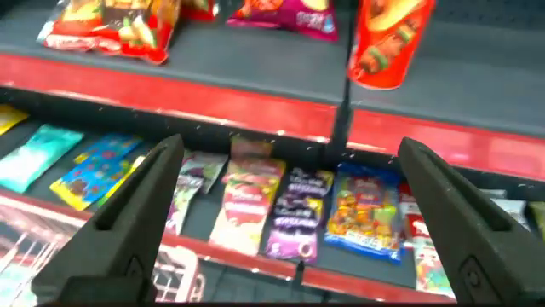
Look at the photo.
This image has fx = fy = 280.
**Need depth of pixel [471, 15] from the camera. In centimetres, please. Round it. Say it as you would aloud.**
forty-six centimetres

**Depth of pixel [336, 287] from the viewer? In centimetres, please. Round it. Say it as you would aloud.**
fifty-eight centimetres

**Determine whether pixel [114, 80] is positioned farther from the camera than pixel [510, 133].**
yes

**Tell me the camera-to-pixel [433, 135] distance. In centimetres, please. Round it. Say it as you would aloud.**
twenty-eight centimetres

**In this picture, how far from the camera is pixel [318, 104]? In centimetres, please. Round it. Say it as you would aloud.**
twenty-nine centimetres

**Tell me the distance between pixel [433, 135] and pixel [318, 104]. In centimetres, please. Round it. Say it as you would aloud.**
twelve centimetres

